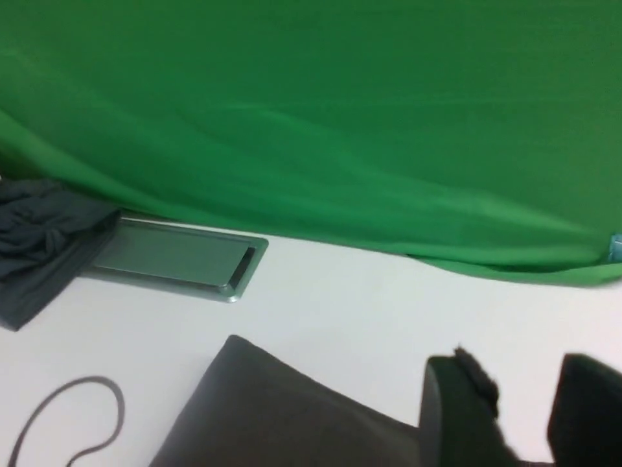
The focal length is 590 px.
Comparing the spot at (300, 431) with the spot at (34, 283), the object at greater depth is the spot at (34, 283).
The spot at (241, 322) lies at roughly 24.4 inches from the camera.
The distance from the camera to the spot at (567, 43) is 20.4 inches.
